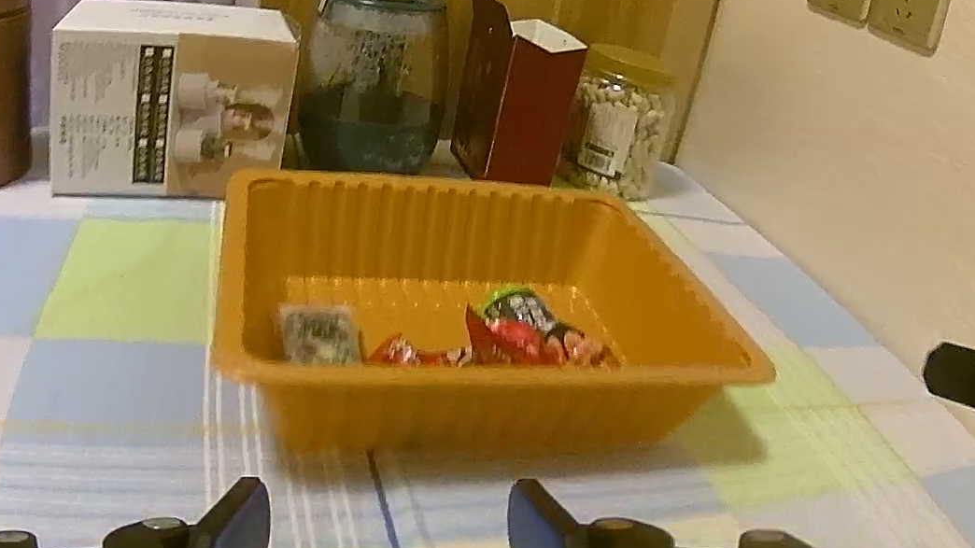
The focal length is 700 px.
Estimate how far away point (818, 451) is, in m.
0.374
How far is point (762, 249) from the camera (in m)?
0.627
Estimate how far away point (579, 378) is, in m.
0.293
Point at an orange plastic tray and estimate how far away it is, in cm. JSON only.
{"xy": [690, 302], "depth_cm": 38.4}
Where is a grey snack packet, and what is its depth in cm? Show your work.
Position in the image: (318, 334)
Opposite edges: (281, 335), (360, 335)
Apparent size = 360 - 281 = 79 px
Real size ≈ 4.1 cm
Depth = focal length · real size / apparent size = 700 · 4.1 / 79 = 36.3 cm
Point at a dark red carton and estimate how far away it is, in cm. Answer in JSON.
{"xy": [518, 97], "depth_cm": 56.8}
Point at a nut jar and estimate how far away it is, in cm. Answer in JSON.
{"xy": [619, 119], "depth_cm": 62.1}
